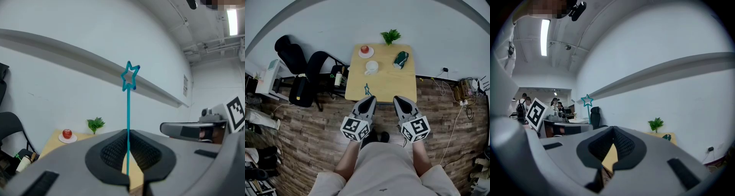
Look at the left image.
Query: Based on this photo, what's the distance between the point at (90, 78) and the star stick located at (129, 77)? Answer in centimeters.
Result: Estimated: 48.6cm.
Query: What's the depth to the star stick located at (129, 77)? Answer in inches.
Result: That's 37.3in.
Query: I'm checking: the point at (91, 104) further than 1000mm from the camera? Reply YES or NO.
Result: NO
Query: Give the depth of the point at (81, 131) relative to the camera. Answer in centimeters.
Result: Approximately 71.1cm.
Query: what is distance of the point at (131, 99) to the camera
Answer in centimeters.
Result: Depth: 98.8cm.
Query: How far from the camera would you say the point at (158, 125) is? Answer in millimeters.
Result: 1318mm, roughly.
